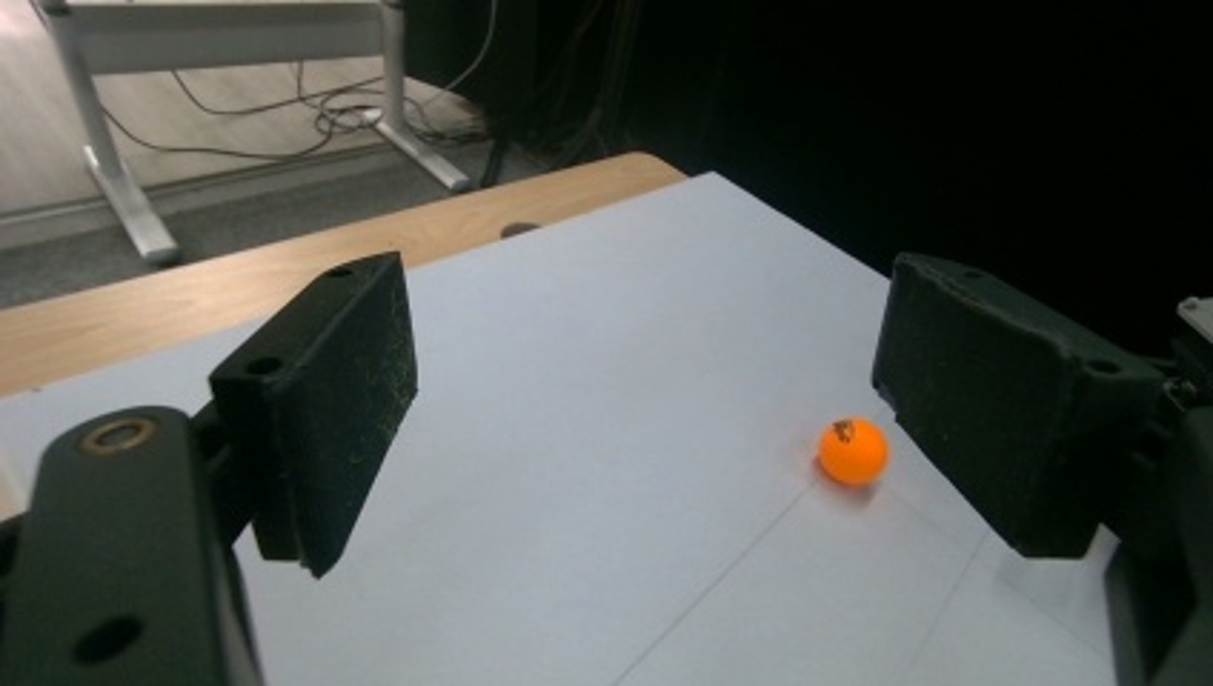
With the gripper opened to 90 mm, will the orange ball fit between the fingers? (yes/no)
yes
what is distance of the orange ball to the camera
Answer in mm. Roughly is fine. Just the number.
365
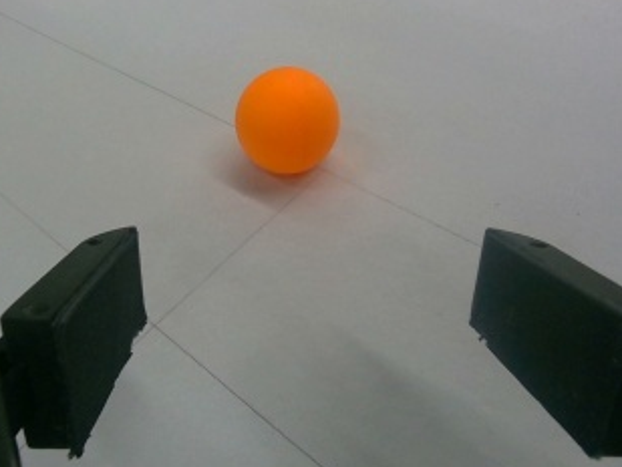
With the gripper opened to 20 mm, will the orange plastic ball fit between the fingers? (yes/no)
no
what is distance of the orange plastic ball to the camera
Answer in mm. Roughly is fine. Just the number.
153
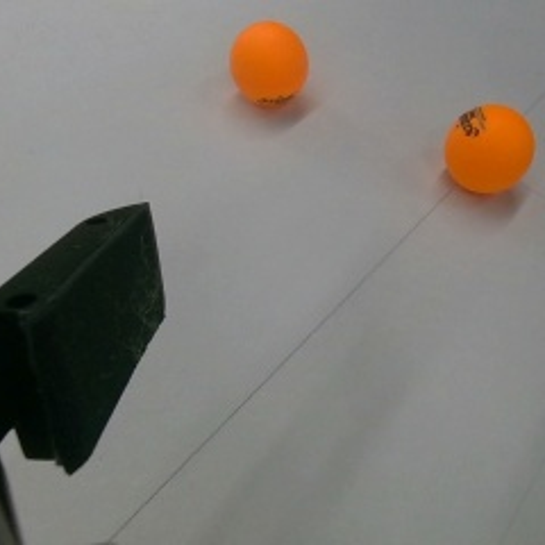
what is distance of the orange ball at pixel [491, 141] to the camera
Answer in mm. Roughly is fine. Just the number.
212
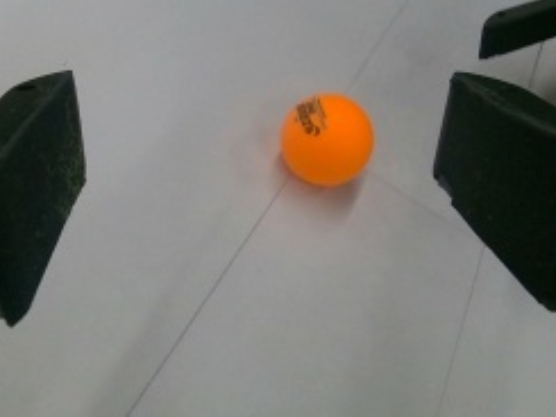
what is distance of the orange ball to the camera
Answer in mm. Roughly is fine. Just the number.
199
